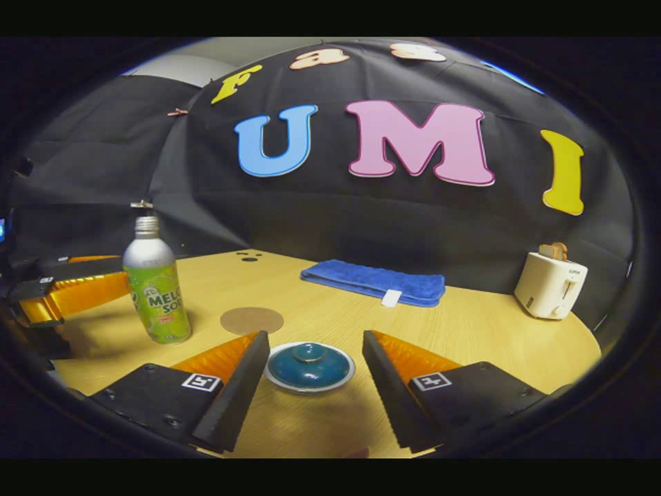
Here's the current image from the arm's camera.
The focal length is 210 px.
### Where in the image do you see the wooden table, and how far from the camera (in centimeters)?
x=480, y=331, 27.0 cm

